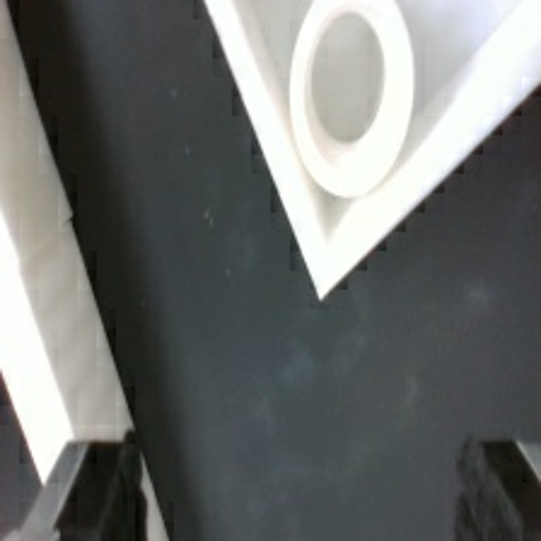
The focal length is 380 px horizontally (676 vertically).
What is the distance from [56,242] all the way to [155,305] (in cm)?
3.9

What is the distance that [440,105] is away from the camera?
0.114 m

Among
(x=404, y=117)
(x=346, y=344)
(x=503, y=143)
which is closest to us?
(x=404, y=117)

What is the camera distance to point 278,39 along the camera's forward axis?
128mm

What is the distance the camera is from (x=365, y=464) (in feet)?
0.525

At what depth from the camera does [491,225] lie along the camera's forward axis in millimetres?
134

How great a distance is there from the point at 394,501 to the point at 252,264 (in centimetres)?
8.3

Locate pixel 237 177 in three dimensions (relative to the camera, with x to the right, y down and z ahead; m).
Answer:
(-0.014, -0.019, 0.143)

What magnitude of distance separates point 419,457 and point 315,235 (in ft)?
0.269

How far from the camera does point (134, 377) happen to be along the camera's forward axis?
0.167 metres

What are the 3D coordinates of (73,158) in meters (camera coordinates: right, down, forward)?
(-0.078, -0.024, 0.150)

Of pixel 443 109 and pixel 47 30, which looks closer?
pixel 443 109

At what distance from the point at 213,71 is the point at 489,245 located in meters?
0.103

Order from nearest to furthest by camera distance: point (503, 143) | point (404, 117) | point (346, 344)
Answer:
point (404, 117), point (503, 143), point (346, 344)

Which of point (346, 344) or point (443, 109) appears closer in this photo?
point (443, 109)

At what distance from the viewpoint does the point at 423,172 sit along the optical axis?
0.336 ft

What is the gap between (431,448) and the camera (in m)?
0.154

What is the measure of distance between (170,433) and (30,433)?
0.174 ft

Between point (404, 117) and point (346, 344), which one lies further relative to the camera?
point (346, 344)

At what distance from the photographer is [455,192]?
0.437ft

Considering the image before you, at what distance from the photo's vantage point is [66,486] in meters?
0.071

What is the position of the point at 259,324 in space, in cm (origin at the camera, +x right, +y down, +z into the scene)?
(-0.6, 1.3, 15.4)

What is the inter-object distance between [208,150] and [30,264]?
6.6 centimetres
